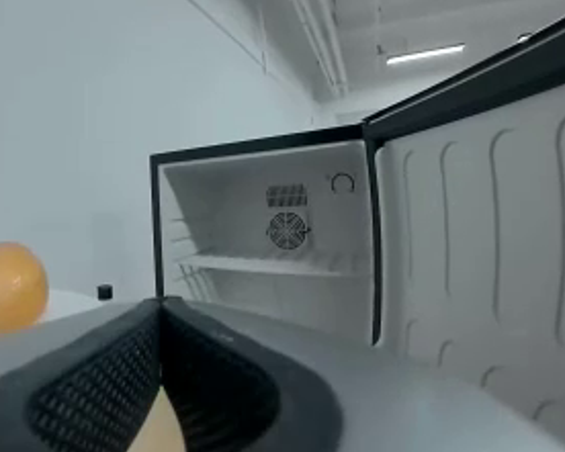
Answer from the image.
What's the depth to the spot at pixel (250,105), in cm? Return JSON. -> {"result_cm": 182}
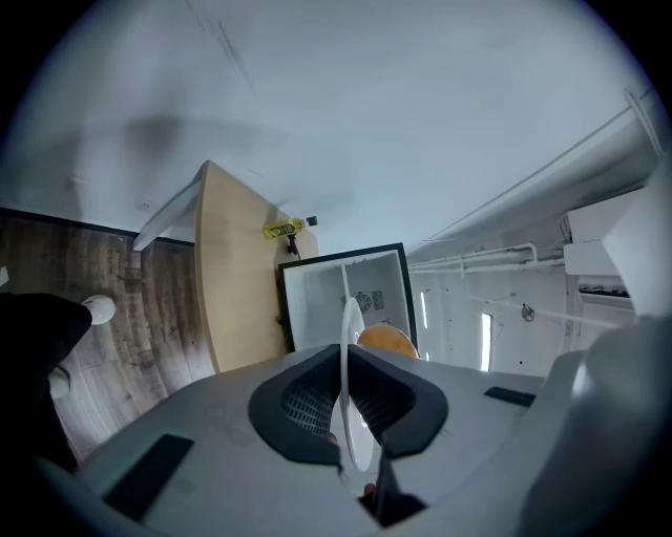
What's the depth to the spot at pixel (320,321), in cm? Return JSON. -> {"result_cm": 69}
